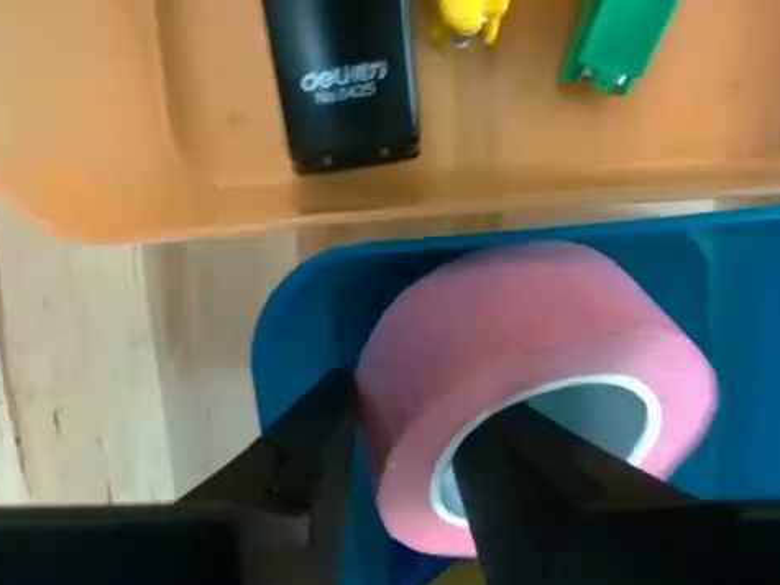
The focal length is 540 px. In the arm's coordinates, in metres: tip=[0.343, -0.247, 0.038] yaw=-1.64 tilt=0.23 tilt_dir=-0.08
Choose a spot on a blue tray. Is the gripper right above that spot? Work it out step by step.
Blue tray: pixel (772, 313)
Going straight down, the gripper lands at: (404, 386)
Offset right in the picture ≈ 0.103 m
Offset up in the picture ≈ 0.009 m
Picture right, in the arm's axes = (cos(yaw), sin(yaw)) = (cos(-1.64), sin(-1.64)) = (-0.069, -0.998)
Picture up, in the arm's axes = (-sin(yaw), cos(yaw)) = (0.998, -0.069)
Move = offset right × picture right + offset up × picture up = 0.103 × (-0.069, -0.998) + 0.009 × (0.998, -0.069) = (0.002, -0.103) m
Target = tip + move = (0.343, -0.247) + (0.002, -0.103) = (0.345, -0.350) m
Distance to move = √(0.002² + (-0.103)²) = 0.103 m
Lined up (within 0.02 m)? 0.103 ≥ 0.02, so no
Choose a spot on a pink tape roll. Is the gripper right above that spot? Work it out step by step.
Pink tape roll: pixel (542, 362)
Going straight down, the gripper lands at: (404, 386)
Offset right in the picture ≈ 0.018 m
Offset up in the picture ≈ 0.012 m
Picture right, in the arm's axes = (cos(yaw), sin(yaw)) = (cos(-1.64), sin(-1.64)) = (-0.069, -0.998)
Picture up, in the arm's axes = (-sin(yaw), cos(yaw)) = (0.998, -0.069)
Move = offset right × picture right + offset up × picture up = 0.018 × (-0.069, -0.998) + 0.012 × (0.998, -0.069) = (0.011, -0.019) m
Target = tip + move = (0.343, -0.247) + (0.011, -0.019) = (0.354, -0.266) m
Distance to move = √(0.011² + (-0.019)²) = 0.022 m
Lined up (within 0.02 m)? 0.022 ≥ 0.02, so no
